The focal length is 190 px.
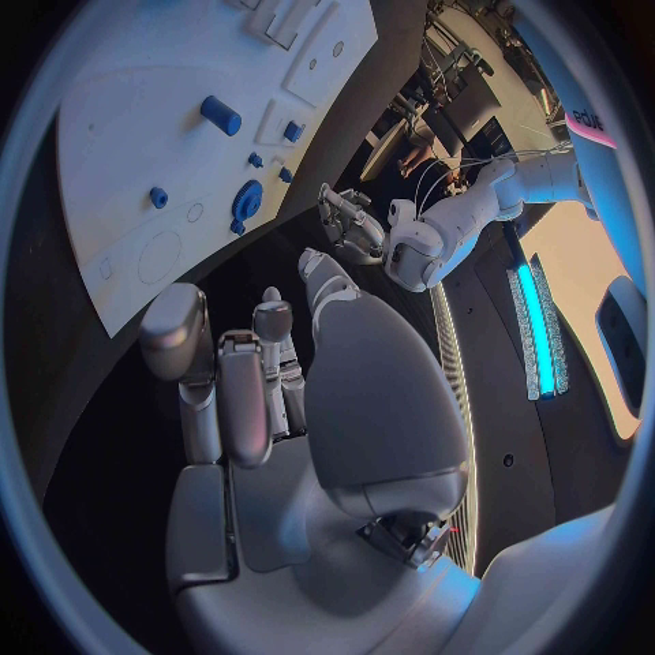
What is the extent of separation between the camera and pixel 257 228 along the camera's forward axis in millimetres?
387

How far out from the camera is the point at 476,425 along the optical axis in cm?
107.3

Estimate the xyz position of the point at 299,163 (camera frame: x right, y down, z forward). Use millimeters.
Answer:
(-49, -280, 331)

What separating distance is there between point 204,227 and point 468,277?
274.8 cm

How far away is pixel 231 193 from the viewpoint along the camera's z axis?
8.68 inches

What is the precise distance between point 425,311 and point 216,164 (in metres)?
2.390

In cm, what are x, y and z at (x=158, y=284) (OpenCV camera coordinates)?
(-22.1, -4.6, 18.8)

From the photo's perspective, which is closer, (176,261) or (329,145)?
(176,261)

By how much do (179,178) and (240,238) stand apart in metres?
0.232

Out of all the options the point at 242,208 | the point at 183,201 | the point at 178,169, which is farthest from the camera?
the point at 242,208

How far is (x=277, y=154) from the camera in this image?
0.248 meters

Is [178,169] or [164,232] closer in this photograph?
[178,169]

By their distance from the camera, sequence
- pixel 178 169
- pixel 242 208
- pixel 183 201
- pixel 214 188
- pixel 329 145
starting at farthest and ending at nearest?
1. pixel 329 145
2. pixel 242 208
3. pixel 214 188
4. pixel 183 201
5. pixel 178 169

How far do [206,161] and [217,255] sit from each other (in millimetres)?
188

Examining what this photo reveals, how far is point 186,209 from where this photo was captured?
16.3 centimetres

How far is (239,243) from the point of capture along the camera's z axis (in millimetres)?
359

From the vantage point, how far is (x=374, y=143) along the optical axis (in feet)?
4.133

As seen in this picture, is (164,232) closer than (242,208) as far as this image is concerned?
Yes

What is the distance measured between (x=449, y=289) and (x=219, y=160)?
279.2cm

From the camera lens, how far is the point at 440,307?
2.204 meters

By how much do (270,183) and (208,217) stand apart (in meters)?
0.143

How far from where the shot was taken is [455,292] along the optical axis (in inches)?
81.51

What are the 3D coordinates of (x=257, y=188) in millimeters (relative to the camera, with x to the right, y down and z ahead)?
(-103, -176, 250)
